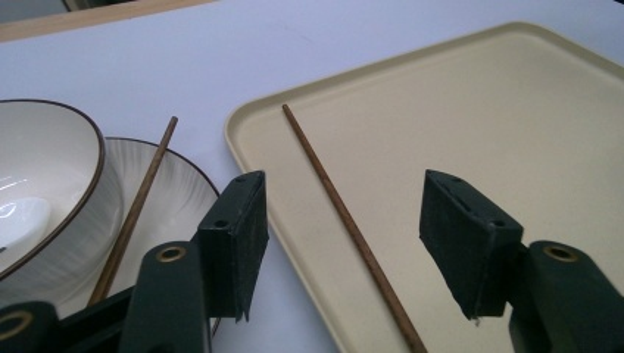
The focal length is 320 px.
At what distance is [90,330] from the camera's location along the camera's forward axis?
0.062 meters

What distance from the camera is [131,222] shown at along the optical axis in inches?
6.50

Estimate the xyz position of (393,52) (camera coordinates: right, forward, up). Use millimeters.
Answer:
(86, 336, 131)

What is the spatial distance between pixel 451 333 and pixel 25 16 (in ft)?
4.783

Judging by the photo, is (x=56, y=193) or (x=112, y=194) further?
(x=56, y=193)

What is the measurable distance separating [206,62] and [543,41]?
36.8cm

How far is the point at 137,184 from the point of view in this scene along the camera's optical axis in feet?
0.677

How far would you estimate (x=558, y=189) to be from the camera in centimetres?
23.1

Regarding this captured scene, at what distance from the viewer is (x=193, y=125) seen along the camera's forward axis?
0.257 metres

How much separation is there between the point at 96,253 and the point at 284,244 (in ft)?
0.297

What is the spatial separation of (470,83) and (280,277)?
0.839 ft

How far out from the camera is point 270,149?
242 mm

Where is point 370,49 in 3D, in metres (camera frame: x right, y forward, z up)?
(0.061, 0.338, 0.135)

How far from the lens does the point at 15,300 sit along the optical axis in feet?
0.375

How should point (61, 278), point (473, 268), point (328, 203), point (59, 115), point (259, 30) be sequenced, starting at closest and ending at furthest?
point (473, 268), point (61, 278), point (59, 115), point (328, 203), point (259, 30)

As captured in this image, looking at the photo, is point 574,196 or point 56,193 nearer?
point 56,193

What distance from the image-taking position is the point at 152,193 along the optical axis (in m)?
0.203

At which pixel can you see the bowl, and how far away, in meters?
[44, 191], 0.179 meters

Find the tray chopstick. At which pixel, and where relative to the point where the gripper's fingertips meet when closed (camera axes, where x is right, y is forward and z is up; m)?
(309,150), offset (-0.011, 0.125, 0.027)
